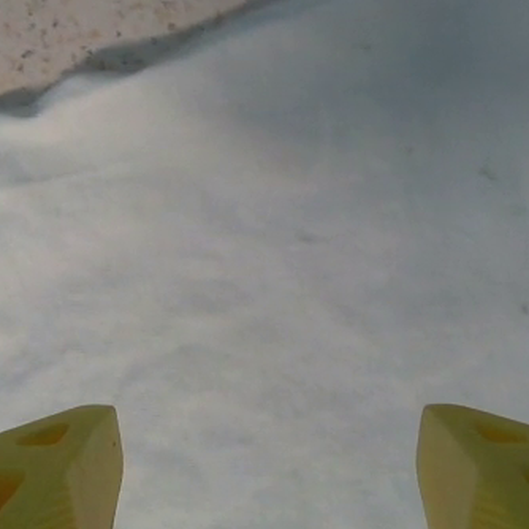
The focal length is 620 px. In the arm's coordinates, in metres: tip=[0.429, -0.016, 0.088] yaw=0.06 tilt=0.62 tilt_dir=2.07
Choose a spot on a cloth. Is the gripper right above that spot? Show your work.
Cloth: pixel (452, 175)
Spot straight below the gripper: (348, 360)
Offset right in the picture ≈ 0.027 m
Offset up in the picture ≈ 0.047 m
Picture right, in the arm's axes = (cos(yaw), sin(yaw)) = (cos(0.06), sin(0.06)) = (0.998, 0.060)
Picture up, in the arm's axes = (-sin(yaw), cos(yaw)) = (-0.060, 0.998)
Move = offset right × picture right + offset up × picture up = 0.027 × (0.998, 0.060) + 0.047 × (-0.060, 0.998) = (0.024, 0.049) m
Goal = tip + move = (0.429, -0.016) + (0.024, 0.049) = (0.453, 0.033) m
Length of the move = √(0.024² + 0.049²) = 0.055 m
Lined up (within 0.02 m)? 0.055 ≥ 0.02, so no
